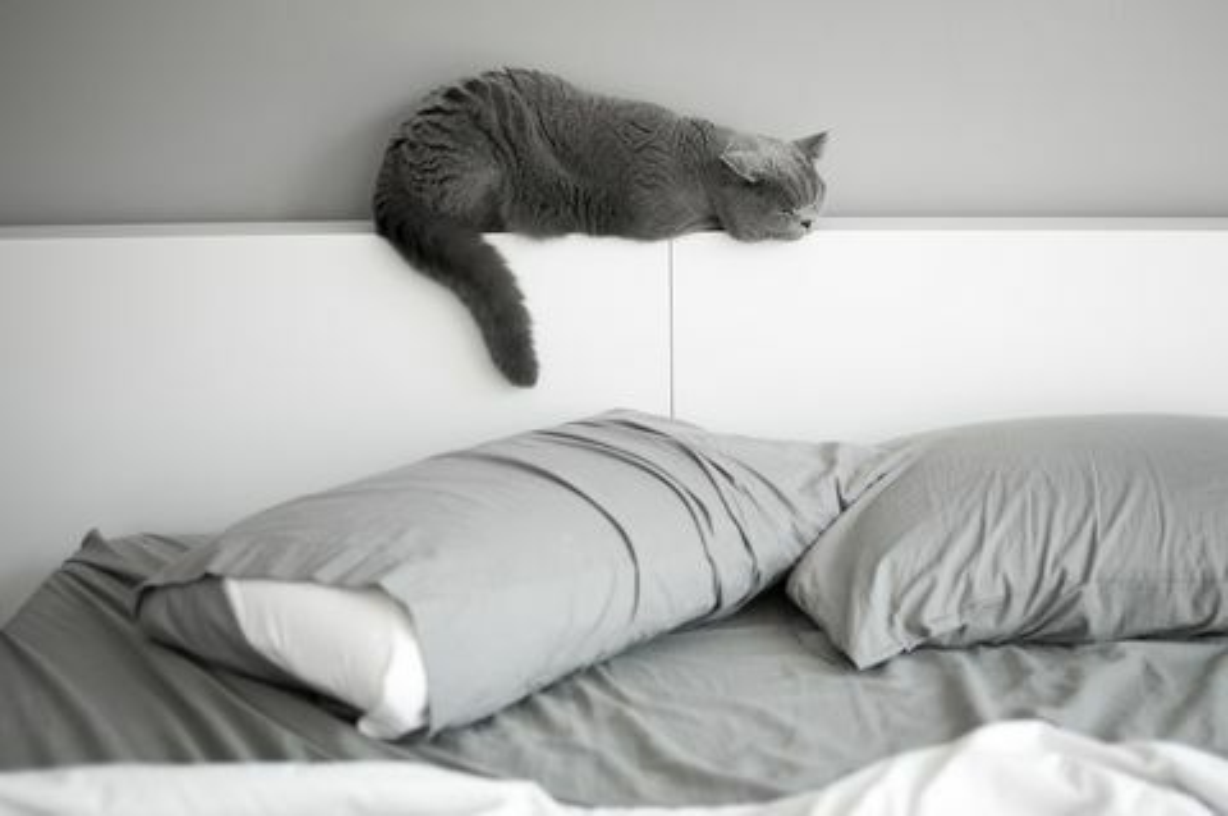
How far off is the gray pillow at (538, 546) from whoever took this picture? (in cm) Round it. About 135cm.
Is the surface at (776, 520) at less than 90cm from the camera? No.
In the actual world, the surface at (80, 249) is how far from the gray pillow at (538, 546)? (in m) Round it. About 0.65m.
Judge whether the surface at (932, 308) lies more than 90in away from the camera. No.
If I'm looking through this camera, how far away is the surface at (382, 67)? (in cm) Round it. About 177cm.
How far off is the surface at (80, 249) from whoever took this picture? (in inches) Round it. About 66in.
